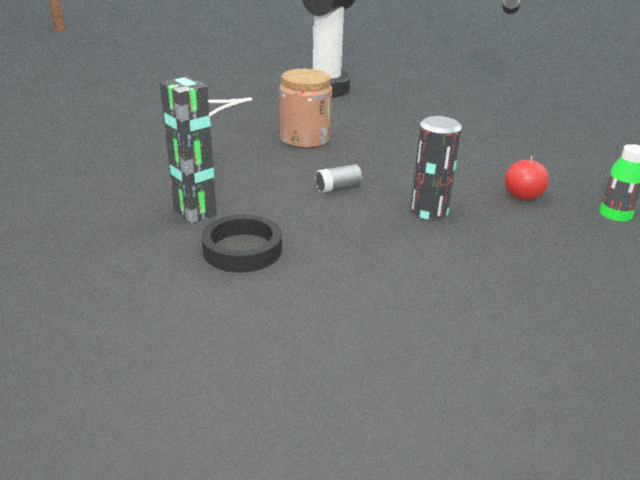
The physical width of the jar at (x=305, y=108) comes out to 3 in.
The width across the roll of tape at (x=245, y=257) works out to 4 in.
Of the jar at (x=305, y=108) and the bottle at (x=623, y=186), the lower depth value goes to the bottle.
The box at (x=189, y=148) is roughly 2 in across.
The object referred to as the box at (x=189, y=148) is roughly 7 in long.
End to end, the jar at (x=305, y=108) spans about 5 in.
The camera sees the roll of tape at (x=245, y=257) at a depth of 28 in.
